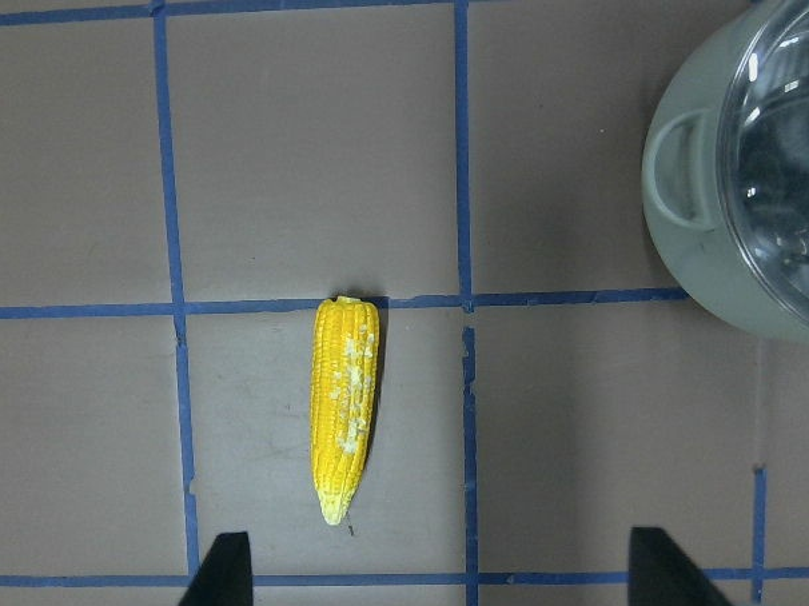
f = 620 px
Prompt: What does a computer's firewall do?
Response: It monitors network traffic and blocks connections that aren't allowed.

Prompt: What's the distance from my viewpoint to the corn at 342,401, in centimetres? Roughly is fine.
Response: 47

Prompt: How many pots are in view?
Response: There is one pot, partly in view.

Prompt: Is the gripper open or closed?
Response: The gripper is open, with its two fingers spread wide apart.

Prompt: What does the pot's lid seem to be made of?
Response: Clear glass with a metal rim

